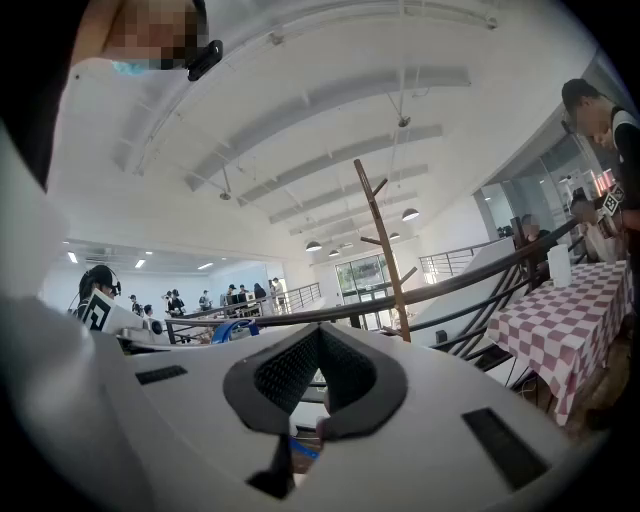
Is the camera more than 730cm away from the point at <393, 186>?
no

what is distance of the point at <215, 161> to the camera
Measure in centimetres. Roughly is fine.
Looks like 219cm.

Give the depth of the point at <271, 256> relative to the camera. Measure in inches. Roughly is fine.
200in from the camera.

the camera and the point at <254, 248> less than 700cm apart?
yes

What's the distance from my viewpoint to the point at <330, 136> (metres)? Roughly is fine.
2.53m or so.

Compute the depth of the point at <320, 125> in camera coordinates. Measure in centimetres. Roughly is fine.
The point at <320, 125> sits about 222cm away.

